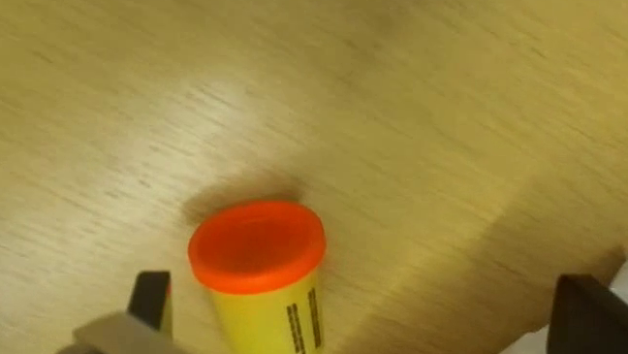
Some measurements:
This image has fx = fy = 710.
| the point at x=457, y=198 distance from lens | 0.301 meters |
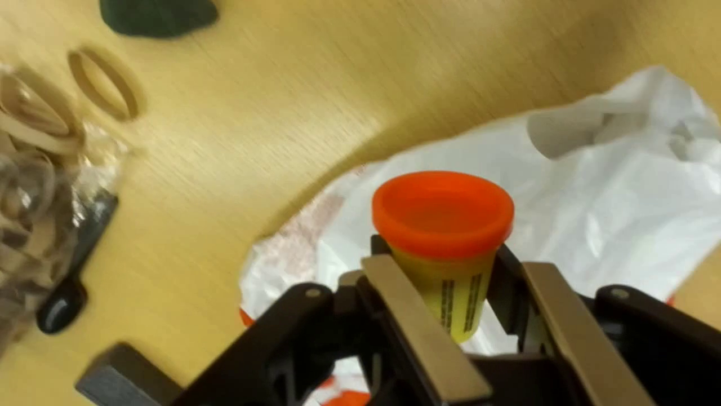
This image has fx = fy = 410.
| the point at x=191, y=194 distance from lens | 0.327 meters |
